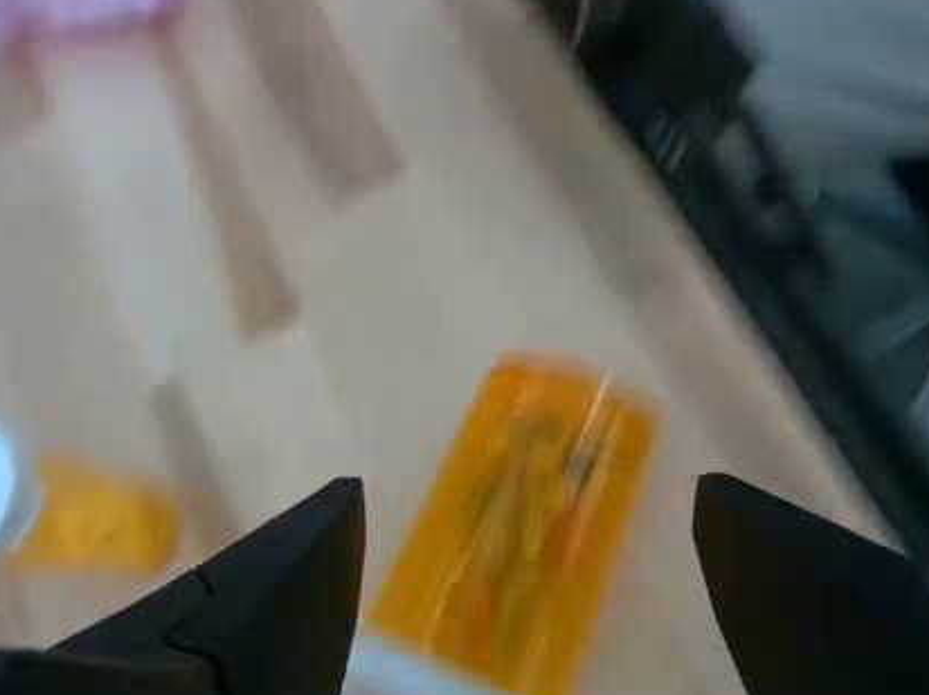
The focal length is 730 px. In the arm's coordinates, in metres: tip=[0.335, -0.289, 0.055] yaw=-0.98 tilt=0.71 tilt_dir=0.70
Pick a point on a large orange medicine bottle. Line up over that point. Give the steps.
Large orange medicine bottle: at (511, 531)
Where the gripper would land: (532, 556)
Error right in the picture ≈ -0.005 m
Error up in the picture ≈ 0.006 m
Picture right, in the arm's axes = (cos(yaw), sin(yaw)) = (cos(-0.98), sin(-0.98)) = (0.557, -0.830)
Picture up, in the arm's axes = (-sin(yaw), cos(yaw)) = (0.830, 0.557)
Move = error right × picture right + error up × picture up = -0.005 × (0.557, -0.830) + 0.006 × (0.830, 0.557) = (0.002, 0.007) m
Goal = tip + move = (0.335, -0.289) + (0.002, 0.007) = (0.337, -0.282) m
Distance to move = √(0.002² + 0.007²) = 0.007 m
Already lined up (within 0.02 m)? 0.007 < 0.02, so yes
